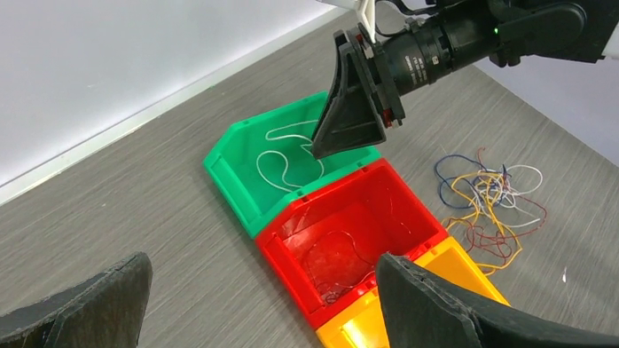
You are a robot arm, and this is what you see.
To bring the tool in line with the yellow bin at pixel 447,262, nudge it right.
From where the picture was taken, the yellow bin at pixel 447,262 is about 43.4 cm away.
